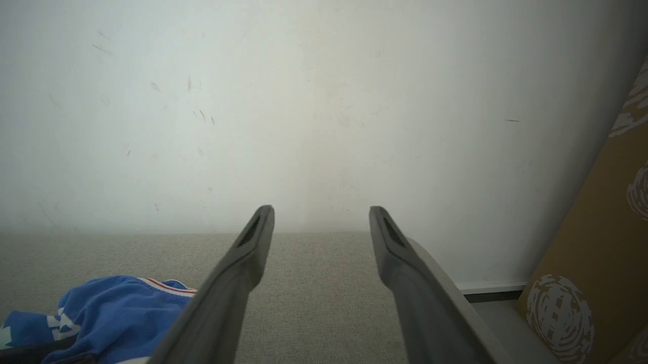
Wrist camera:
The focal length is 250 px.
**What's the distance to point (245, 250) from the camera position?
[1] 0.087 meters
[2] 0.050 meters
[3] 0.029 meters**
[1] 0.087 meters

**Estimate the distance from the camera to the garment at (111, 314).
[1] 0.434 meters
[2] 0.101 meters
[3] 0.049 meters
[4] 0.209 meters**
[4] 0.209 meters

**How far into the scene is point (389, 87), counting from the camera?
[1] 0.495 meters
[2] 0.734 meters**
[1] 0.495 meters

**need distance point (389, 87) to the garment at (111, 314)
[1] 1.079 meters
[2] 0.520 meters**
[2] 0.520 meters

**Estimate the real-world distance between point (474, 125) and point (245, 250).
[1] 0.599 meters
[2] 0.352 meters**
[1] 0.599 meters

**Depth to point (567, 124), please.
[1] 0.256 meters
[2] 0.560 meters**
[2] 0.560 meters

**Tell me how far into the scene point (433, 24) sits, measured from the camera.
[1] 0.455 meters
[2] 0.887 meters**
[1] 0.455 meters

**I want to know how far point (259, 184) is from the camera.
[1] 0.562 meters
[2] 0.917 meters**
[1] 0.562 meters

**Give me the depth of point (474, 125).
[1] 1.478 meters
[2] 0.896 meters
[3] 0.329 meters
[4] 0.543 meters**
[4] 0.543 meters

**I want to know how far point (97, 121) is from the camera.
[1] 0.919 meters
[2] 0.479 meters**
[2] 0.479 meters

